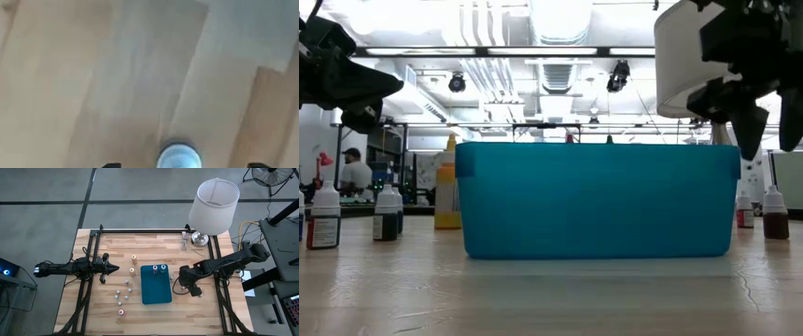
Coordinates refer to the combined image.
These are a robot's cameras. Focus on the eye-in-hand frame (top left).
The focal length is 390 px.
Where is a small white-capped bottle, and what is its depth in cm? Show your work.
Position in the image: (179, 165)
Edges: (156, 167), (201, 167)
Apparent span = 201 − 156 = 45 px
Physical span ≈ 1.7 cm
Depth = focal length × physical span ÷ apparent span = 390 × 1.7 ÷ 45 = 14.7 cm
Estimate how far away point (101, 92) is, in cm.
18.7
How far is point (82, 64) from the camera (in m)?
0.19
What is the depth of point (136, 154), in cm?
18.7
